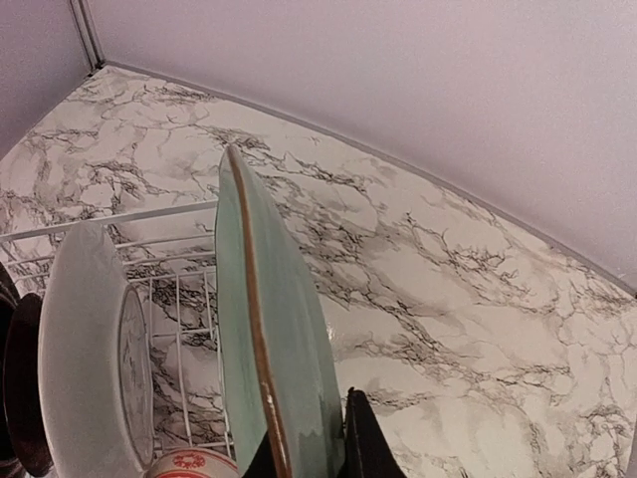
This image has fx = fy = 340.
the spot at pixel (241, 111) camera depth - 49.7 cm.
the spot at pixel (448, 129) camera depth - 40.5 cm.
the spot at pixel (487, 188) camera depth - 44.3 cm.
